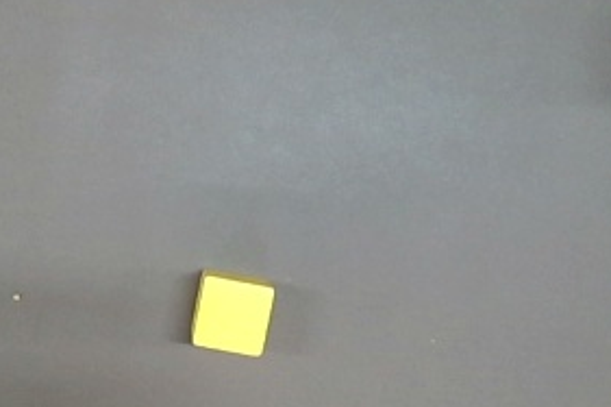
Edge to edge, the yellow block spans 1.9 in.
